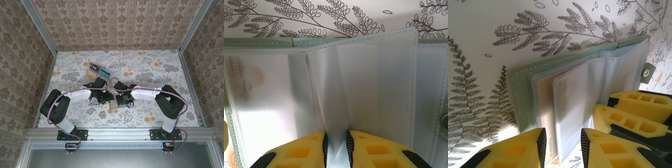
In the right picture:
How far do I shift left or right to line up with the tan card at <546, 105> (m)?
left 0.012 m
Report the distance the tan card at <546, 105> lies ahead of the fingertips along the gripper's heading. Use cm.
1.2 cm
